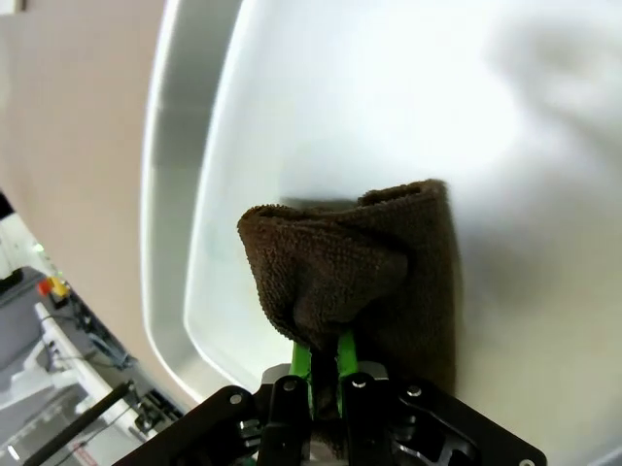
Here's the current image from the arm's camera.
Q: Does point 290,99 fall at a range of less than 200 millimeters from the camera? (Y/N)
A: Y
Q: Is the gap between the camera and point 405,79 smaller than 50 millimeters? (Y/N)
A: N
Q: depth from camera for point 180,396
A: About 326 millimeters.
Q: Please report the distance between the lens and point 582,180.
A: The camera is 87 millimeters from point 582,180.
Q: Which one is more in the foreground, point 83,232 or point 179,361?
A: Point 179,361, it seems.
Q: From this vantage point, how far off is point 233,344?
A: Around 217 millimeters.
